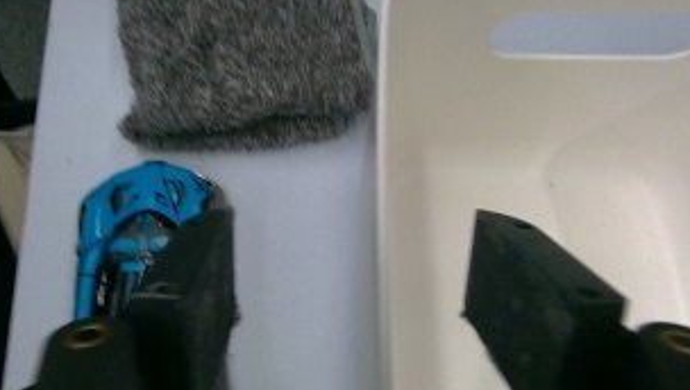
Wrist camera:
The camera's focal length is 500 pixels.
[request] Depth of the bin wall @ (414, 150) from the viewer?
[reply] Around 28.1 centimeters.
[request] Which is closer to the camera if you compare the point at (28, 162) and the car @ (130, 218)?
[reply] The car @ (130, 218).
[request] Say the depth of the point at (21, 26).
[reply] Around 108.2 centimeters.
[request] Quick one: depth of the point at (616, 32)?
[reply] Around 32.2 centimeters.
